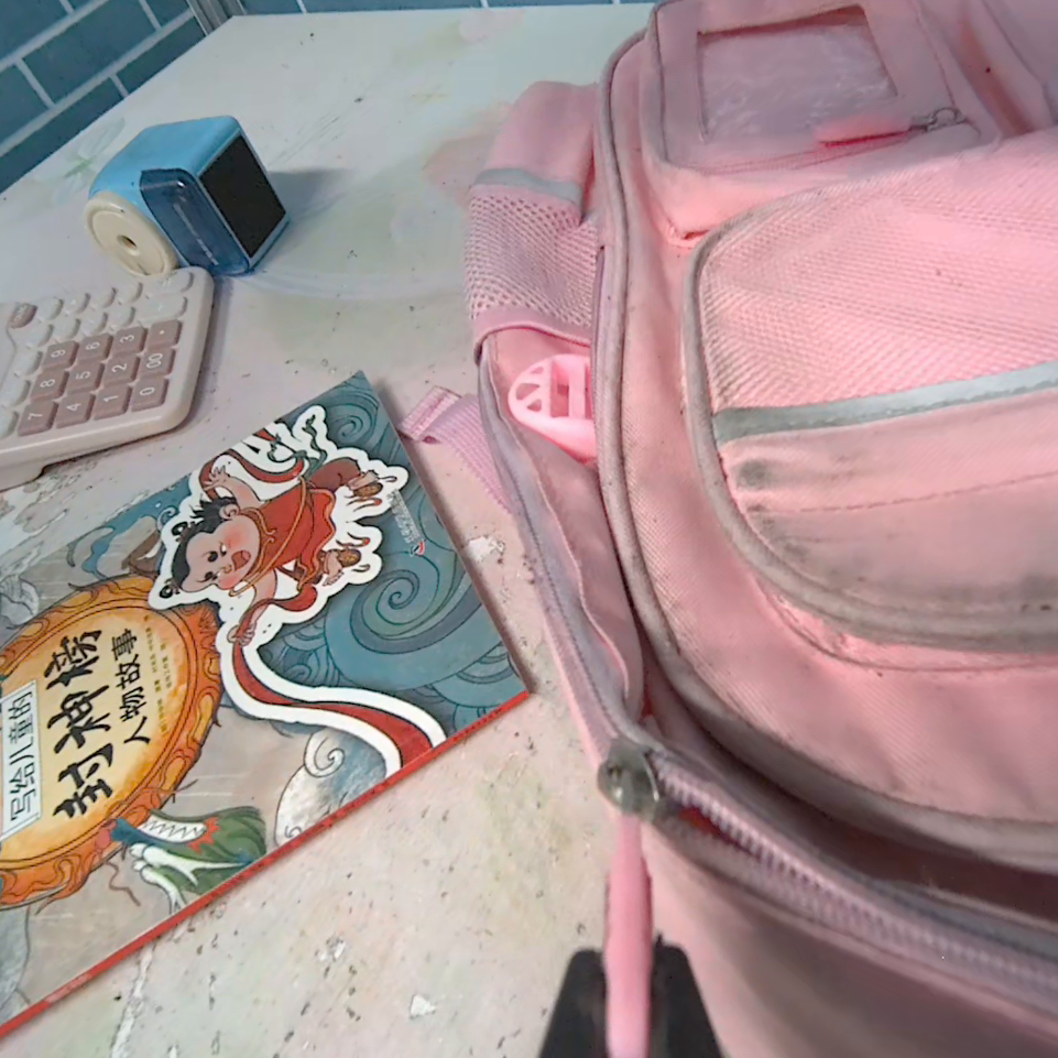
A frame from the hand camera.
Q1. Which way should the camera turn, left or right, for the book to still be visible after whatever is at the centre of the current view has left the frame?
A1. left

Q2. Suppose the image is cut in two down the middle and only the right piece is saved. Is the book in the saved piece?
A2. no

